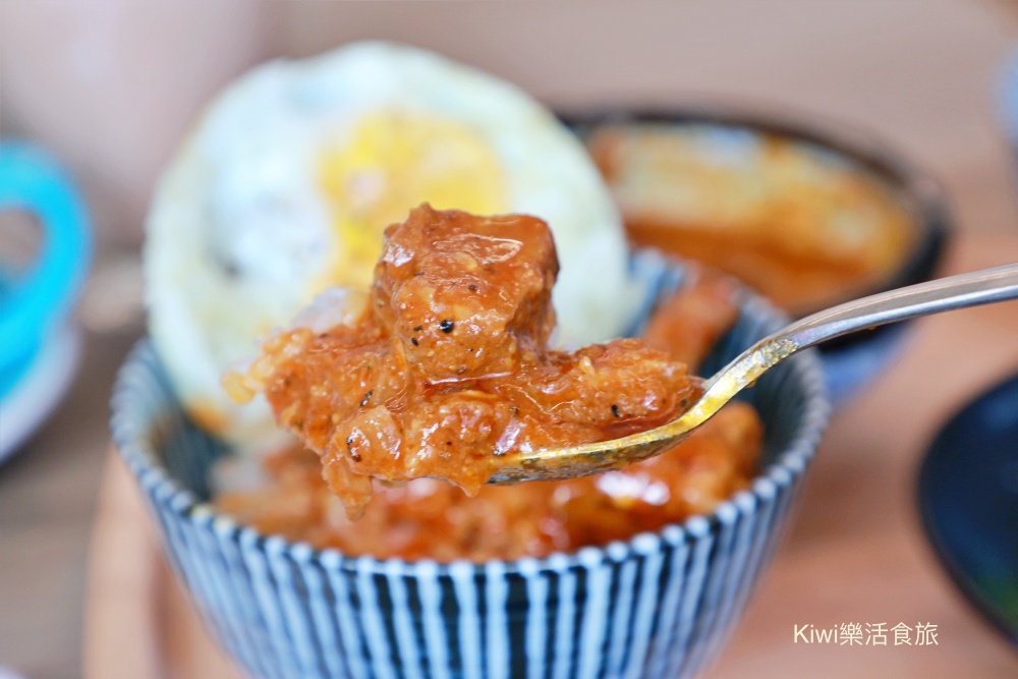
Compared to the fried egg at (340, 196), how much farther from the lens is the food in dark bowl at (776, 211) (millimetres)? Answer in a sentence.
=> My estimate is 56 millimetres.
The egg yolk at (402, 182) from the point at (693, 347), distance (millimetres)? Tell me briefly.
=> Roughly 64 millimetres in a straight line.
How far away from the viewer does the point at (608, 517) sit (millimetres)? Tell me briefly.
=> Looks like 223 millimetres.
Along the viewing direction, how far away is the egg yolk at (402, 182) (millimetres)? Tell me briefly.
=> 267 millimetres, roughly.
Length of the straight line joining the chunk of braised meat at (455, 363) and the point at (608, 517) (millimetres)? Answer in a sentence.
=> I'd say 48 millimetres.
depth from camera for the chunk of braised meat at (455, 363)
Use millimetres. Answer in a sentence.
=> It's about 188 millimetres away.
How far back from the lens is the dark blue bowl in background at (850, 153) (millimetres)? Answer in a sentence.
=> It's about 308 millimetres away.
